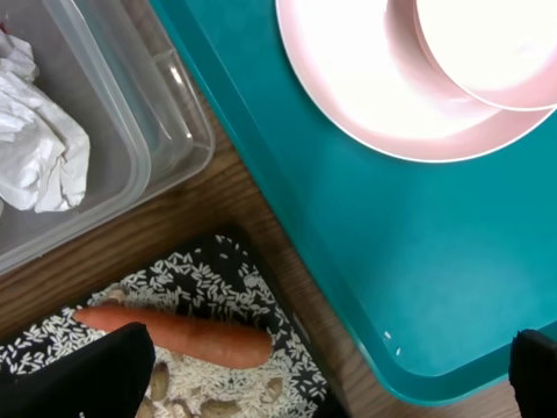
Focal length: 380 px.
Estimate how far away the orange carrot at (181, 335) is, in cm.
24.9
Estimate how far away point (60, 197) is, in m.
0.212
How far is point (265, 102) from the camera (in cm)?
23.5
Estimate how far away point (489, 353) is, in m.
0.284
